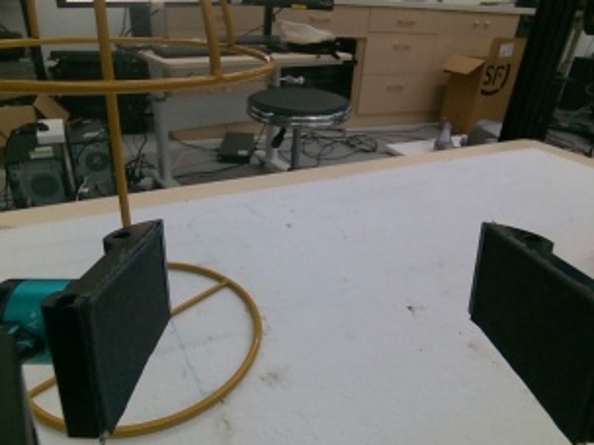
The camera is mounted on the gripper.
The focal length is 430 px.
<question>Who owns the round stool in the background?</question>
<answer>Can't tell from the photo</answer>
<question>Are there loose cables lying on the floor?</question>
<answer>Yes, dark cables are tangled on the floor in the background.</answer>
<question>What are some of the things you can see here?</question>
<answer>Gripper fingers, wire stand, white table, stool, cardboard box, drawers, cables</answer>
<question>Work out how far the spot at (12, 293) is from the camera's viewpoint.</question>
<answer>7 cm</answer>
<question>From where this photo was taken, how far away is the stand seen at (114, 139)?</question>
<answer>22 cm</answer>
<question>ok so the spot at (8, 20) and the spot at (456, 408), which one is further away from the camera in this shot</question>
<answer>the spot at (8, 20)</answer>
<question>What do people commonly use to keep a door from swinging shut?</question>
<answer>A doorstop</answer>
